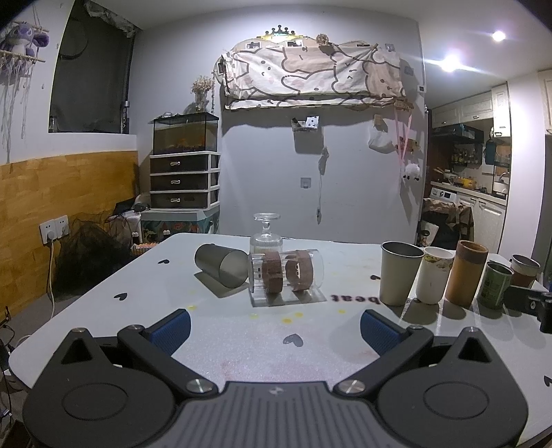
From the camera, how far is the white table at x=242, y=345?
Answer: Around 33.4 cm
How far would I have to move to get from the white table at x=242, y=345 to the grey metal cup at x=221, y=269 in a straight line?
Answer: Around 16.2 cm
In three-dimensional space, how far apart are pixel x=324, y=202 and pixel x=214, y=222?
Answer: Around 59.0 cm
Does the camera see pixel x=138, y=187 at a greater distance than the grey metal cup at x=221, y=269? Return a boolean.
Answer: True
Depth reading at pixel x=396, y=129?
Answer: Around 112.6 cm
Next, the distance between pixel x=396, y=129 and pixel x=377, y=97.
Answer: Around 19.4 cm
